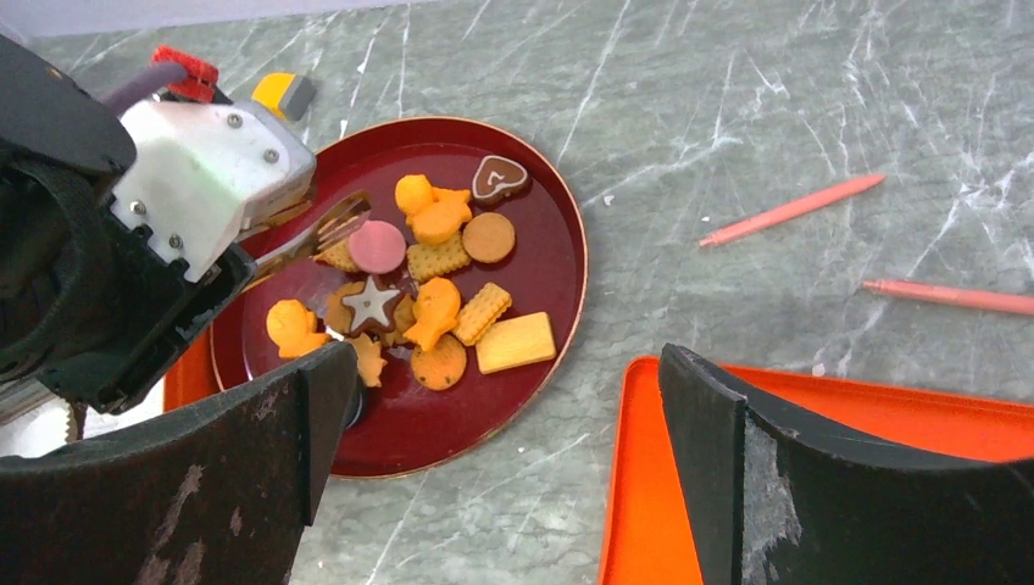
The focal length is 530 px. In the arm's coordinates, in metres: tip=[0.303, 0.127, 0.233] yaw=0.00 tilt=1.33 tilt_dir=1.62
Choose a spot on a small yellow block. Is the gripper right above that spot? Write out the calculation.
Small yellow block: pixel (518, 344)
Where the gripper would land: (588, 464)
Offset right in the picture ≈ -0.044 m
Offset up in the picture ≈ 0.080 m
Picture right, in the arm's axes = (cos(yaw), sin(yaw)) = (cos(0.00), sin(0.00)) = (1.000, 0.000)
Picture up, in the arm's axes = (-sin(yaw), cos(yaw)) = (0.000, 1.000)
Move = offset right · picture right + offset up · picture up = -0.044 · (1.000, 0.000) + 0.080 · (0.000, 1.000) = (-0.044, 0.080) m
New position = tip + move = (0.303, 0.127) + (-0.044, 0.080) = (0.259, 0.207) m
Length of the move = √((-0.044)² + 0.080²) = 0.091 m
Lined up (within 0.02 m)? 0.091 ≥ 0.02, so no
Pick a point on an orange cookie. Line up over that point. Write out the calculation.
Orange cookie: pixel (439, 365)
Where the gripper would land: (588, 464)
Offset right in the picture ≈ -0.102 m
Offset up in the picture ≈ 0.069 m
Picture right, in the arm's axes = (cos(yaw), sin(yaw)) = (cos(0.00), sin(0.00)) = (1.000, 0.000)
Picture up, in the arm's axes = (-sin(yaw), cos(yaw)) = (0.000, 1.000)
Move = offset right · picture right + offset up · picture up = -0.102 · (1.000, 0.000) + 0.069 · (0.000, 1.000) = (-0.102, 0.069) m
New position = tip + move = (0.303, 0.127) + (-0.102, 0.069) = (0.201, 0.196) m
Length of the move = √((-0.102)² + 0.069²) = 0.123 m
Lined up already (within 0.02 m)? 0.123 ≥ 0.02, so no
